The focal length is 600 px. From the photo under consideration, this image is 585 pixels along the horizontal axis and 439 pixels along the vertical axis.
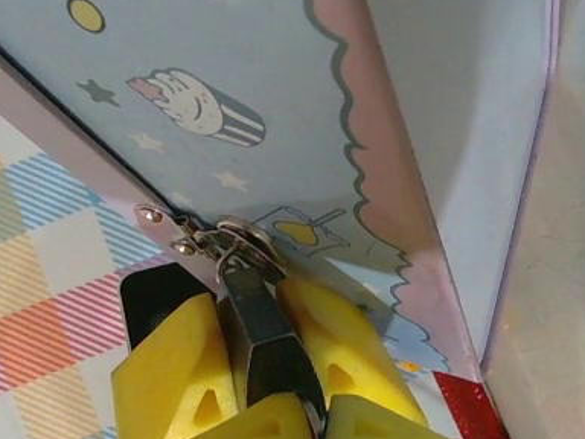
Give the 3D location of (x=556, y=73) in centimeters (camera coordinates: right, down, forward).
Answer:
(9.9, -5.4, 21.9)

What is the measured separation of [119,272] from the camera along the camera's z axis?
0.745m

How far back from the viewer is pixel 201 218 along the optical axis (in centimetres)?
11.9

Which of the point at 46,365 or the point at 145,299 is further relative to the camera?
the point at 46,365

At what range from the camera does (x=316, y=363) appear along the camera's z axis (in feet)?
0.345

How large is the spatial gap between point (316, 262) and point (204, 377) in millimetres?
31

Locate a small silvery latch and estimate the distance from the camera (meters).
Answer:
(195, 235), 0.124 meters

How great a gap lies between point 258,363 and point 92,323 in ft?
2.289

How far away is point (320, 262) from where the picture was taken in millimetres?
118

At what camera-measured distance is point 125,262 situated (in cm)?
74.6

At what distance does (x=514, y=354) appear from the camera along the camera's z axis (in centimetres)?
42.8

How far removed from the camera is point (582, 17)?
0.190 metres

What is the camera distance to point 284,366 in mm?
97

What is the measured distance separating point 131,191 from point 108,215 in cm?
66.3

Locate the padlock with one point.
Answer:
(261,330)

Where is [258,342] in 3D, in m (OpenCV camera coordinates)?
(-0.005, 0.020, 0.096)

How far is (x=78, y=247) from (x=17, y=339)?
0.134 metres

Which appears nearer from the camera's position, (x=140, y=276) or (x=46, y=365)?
(x=140, y=276)

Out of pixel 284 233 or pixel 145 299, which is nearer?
pixel 284 233
